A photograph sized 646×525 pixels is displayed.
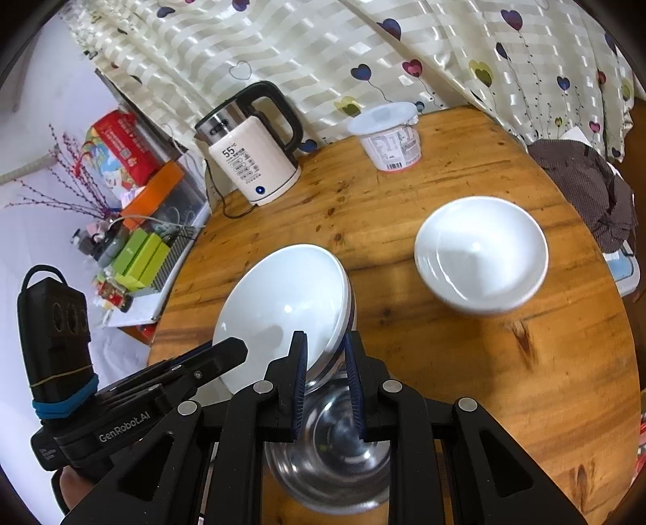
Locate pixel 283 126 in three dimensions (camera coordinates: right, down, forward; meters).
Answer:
(-0.089, -0.335, 0.485)

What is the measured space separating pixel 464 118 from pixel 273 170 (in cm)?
42.3

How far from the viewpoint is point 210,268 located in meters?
0.483

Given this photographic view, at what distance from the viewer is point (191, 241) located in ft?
2.256

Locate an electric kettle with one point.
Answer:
[254,157]

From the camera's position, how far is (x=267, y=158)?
1.509ft

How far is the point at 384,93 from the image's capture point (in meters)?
0.475

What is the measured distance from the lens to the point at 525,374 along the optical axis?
13.8 centimetres

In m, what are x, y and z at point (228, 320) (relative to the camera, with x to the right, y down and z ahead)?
(-0.074, 0.036, 0.183)

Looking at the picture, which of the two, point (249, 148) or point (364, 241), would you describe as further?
point (249, 148)

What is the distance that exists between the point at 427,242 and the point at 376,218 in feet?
0.467

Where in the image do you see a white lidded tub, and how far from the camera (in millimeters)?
(389, 137), 313 millimeters

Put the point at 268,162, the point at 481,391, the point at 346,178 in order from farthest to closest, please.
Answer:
the point at 268,162
the point at 346,178
the point at 481,391

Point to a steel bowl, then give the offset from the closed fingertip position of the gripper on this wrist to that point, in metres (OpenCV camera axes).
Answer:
(331,456), offset (0.006, 0.122, 0.044)

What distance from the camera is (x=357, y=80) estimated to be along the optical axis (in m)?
0.457

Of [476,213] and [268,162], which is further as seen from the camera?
[268,162]

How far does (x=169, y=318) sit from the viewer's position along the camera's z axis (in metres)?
0.466

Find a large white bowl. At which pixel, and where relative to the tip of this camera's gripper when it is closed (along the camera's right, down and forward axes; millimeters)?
(278, 311), offset (-36, -7, 63)

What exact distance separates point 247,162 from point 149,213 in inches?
16.89

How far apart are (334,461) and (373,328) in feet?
0.441

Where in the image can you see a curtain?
(363, 48)

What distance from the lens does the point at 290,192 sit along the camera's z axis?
50.1 centimetres
